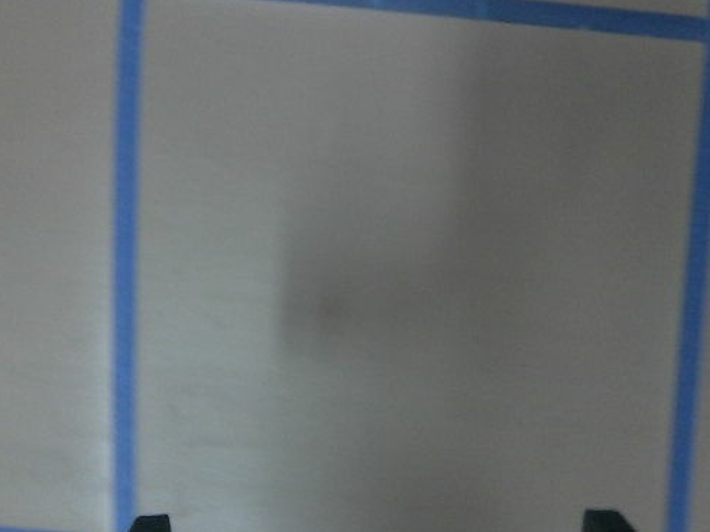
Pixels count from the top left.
Q1. How far is the point at [583, 87] from me, looking through this camera, in cm?
A1. 27.1

Q2. please estimate depth for the point at [230, 86]
Answer in cm.
A2. 27.5

Q3. In three-dimensional space, how far apart are the point at [219, 352] and the point at [219, 94], in cm?
A3. 10.7

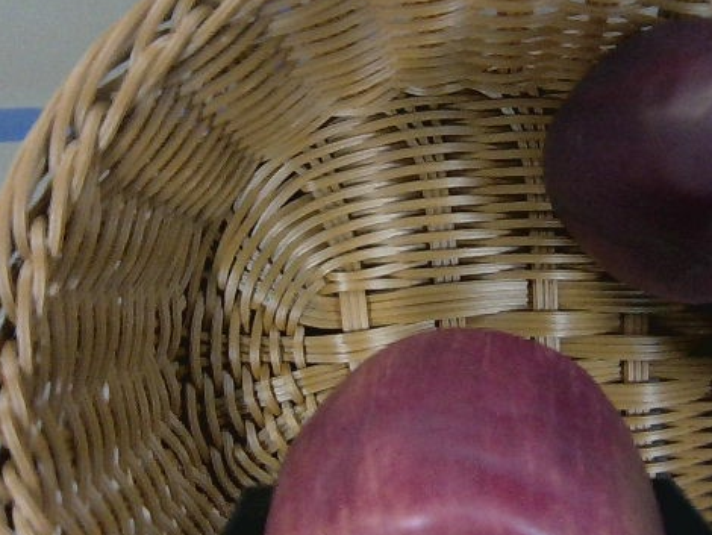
Q4. How far is the point at [497, 420] from me, looking through this camera, in cm?
A4. 13.5

Q5. please estimate depth for the point at [338, 343]
Answer in cm.
A5. 22.0

Q6. In three-dimensional space, how far apart are the point at [526, 178] and the point at [141, 472], in cm?
A6. 14.4

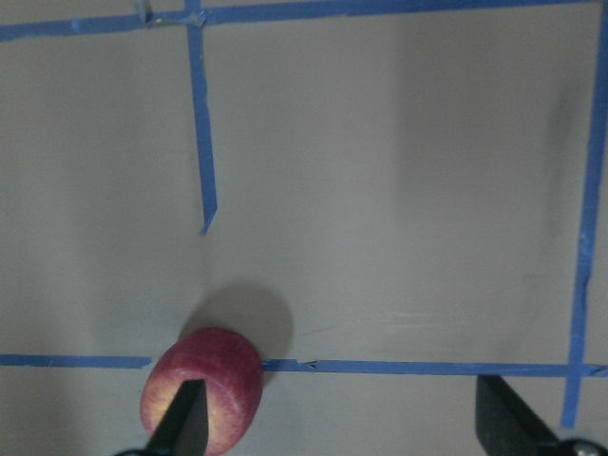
Q7. How far is the point at [170, 58] from me, looking through this camera, in cm?
A7. 27.4

Q8. please estimate depth for the point at [31, 296]
Answer in cm.
A8. 32.5

Q9. In three-dimensional space, how far apart are the point at [491, 262] and the point at [28, 186], in cm?
A9. 31.8

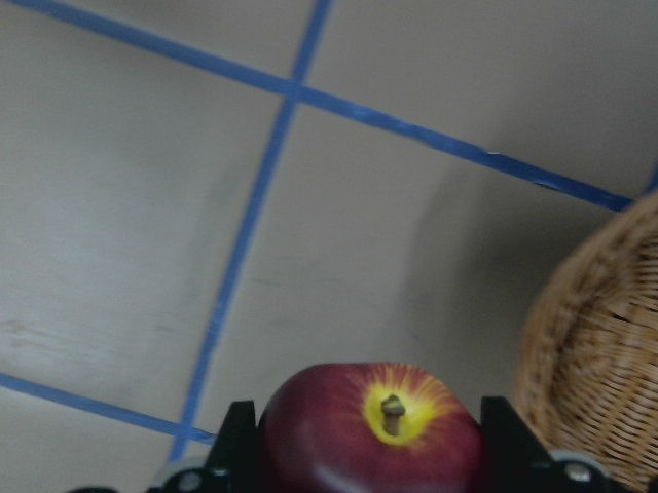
Q10. How far is the point at [642, 43] from me, looking through this camera, in cm?
A10. 28.4

Q11. please estimate depth for the point at [494, 355]
Answer in cm.
A11. 31.8

Q12. In three-dimensional space, how far apart are the point at [134, 419] and the point at [293, 193], in cm?
A12. 19.0

